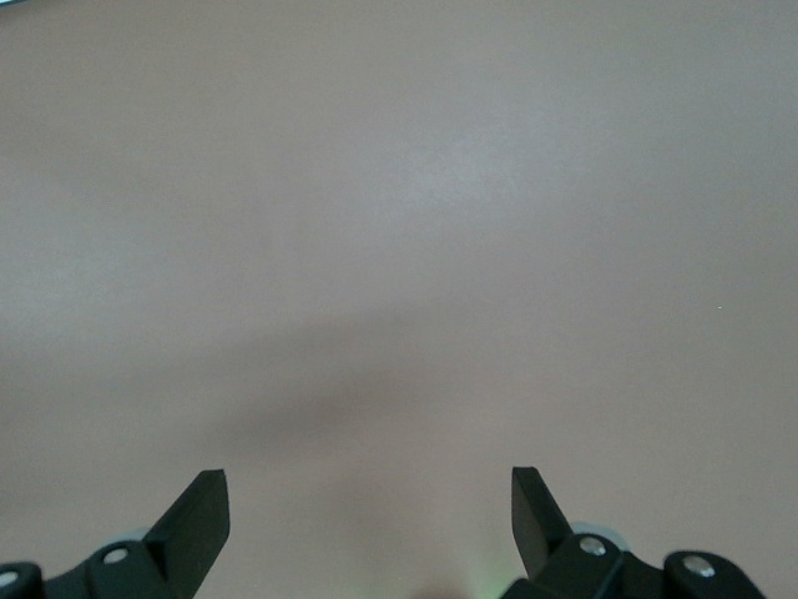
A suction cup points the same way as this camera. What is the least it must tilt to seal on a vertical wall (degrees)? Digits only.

82

